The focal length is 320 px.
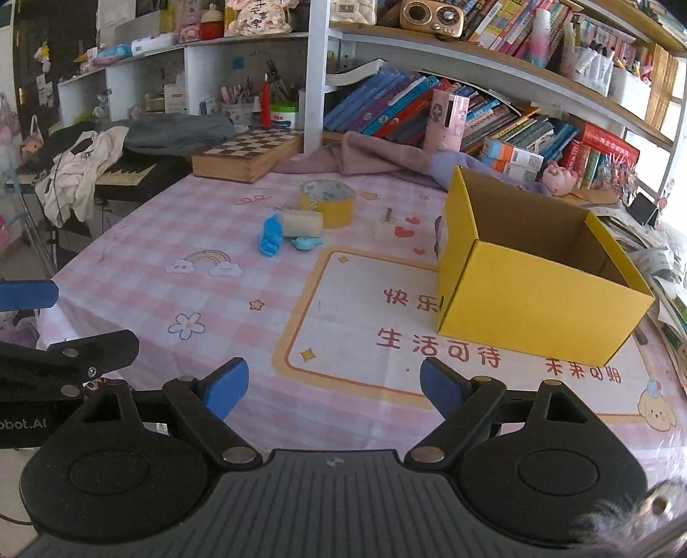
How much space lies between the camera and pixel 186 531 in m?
0.033

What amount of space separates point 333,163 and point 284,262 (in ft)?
1.127

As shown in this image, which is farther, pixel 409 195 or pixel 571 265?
pixel 409 195

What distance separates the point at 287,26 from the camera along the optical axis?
22.00 inches

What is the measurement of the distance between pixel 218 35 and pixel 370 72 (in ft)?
1.464

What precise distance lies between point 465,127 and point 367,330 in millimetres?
622

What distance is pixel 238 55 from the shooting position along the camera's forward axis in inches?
34.05

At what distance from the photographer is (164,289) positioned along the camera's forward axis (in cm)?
34.8

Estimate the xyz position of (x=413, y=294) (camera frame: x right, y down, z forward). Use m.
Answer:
(0.096, 0.010, 0.374)

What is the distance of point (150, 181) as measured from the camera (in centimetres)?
56.6

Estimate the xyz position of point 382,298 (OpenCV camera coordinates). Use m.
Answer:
(0.057, 0.015, 0.364)

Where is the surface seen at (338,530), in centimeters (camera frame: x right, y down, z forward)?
(0.1, 3.6, 3.7)

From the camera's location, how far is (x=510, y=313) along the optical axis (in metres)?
0.283

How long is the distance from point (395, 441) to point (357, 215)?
0.364m

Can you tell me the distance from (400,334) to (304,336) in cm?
9.9

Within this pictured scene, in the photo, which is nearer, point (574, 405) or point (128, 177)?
point (574, 405)

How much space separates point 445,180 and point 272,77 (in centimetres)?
64.7

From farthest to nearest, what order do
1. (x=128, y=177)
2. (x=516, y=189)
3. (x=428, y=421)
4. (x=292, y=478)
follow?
1. (x=128, y=177)
2. (x=516, y=189)
3. (x=428, y=421)
4. (x=292, y=478)

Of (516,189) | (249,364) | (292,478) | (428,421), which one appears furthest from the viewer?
(516,189)

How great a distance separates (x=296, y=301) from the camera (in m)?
0.351

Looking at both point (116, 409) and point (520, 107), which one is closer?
point (116, 409)

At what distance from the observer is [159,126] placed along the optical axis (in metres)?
0.681

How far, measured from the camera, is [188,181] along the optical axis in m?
0.587
